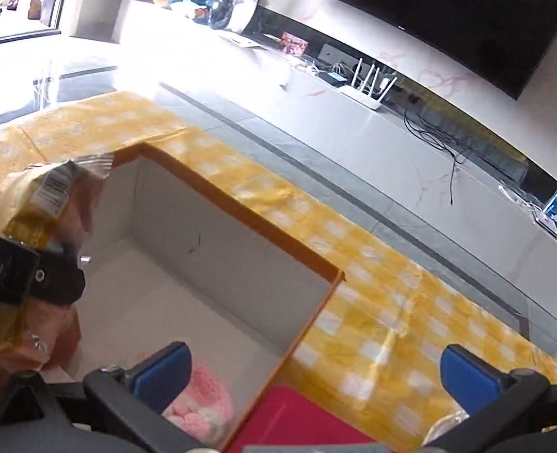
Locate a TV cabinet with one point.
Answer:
(375, 123)

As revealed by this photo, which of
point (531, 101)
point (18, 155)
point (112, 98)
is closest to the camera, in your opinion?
point (18, 155)

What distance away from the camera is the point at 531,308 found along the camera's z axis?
1398 mm

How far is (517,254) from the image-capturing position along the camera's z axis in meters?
1.430

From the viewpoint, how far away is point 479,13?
1.266 m

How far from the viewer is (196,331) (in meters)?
0.314

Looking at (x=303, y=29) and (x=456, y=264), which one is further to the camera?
(x=303, y=29)

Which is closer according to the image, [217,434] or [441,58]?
[217,434]

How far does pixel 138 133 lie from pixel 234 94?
1364 mm

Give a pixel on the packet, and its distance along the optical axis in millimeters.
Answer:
(33, 217), 142 millimeters

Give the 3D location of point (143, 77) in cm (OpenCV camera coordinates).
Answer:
(-68.5, -74.7, 174.8)

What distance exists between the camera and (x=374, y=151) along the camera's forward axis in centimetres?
159.2

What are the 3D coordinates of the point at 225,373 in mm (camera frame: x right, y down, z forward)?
(-44, 116, 292)

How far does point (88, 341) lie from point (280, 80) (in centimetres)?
160.2

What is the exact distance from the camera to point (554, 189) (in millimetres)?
1486

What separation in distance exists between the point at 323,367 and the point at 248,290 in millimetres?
102

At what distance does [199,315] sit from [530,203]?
172.4 centimetres

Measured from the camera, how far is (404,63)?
1612 mm

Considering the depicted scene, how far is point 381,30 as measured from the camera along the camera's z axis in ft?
5.237
